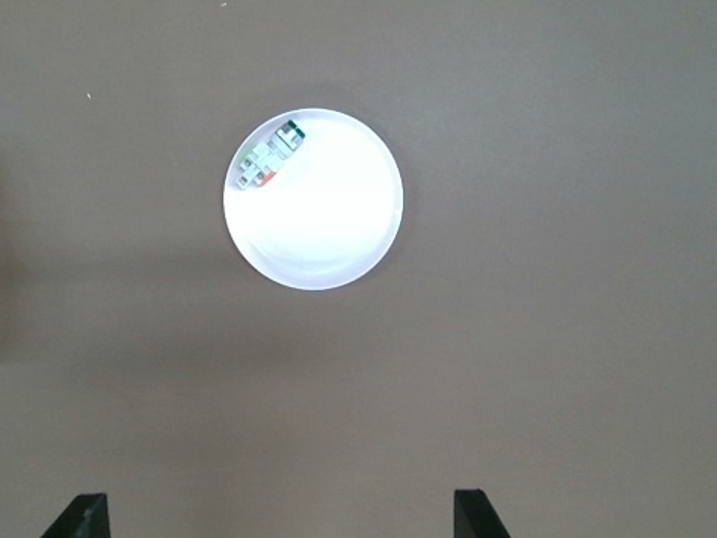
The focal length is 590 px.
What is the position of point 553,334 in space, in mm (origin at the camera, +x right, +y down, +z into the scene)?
(212, 72, 650)

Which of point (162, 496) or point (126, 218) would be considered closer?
point (126, 218)

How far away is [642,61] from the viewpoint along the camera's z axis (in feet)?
2.001

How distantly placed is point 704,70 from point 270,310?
50.6cm

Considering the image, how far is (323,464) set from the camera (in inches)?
26.10

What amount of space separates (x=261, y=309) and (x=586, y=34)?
43.4cm

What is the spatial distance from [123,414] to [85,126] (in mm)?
320

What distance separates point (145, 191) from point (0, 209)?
160mm

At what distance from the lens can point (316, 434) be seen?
0.657m

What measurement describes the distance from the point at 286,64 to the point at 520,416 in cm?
45.7

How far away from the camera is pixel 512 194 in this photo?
2.050ft

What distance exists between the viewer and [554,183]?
625mm

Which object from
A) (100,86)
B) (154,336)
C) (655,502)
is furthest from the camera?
(655,502)

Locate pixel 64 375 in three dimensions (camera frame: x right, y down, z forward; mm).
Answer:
(-333, 120, 635)

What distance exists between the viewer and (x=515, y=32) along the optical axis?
23.63 inches

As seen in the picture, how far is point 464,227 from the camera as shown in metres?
0.628

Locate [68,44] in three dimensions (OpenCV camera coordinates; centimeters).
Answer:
(-29.6, -22.9, 58.2)

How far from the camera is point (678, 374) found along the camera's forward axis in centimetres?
66.3

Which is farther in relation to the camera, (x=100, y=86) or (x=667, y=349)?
(x=667, y=349)

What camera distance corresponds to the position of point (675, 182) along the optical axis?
2.066 feet

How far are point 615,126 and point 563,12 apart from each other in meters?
0.125

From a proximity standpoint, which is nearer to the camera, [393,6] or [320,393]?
[393,6]

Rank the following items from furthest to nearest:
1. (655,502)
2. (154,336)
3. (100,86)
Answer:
(655,502) > (154,336) > (100,86)
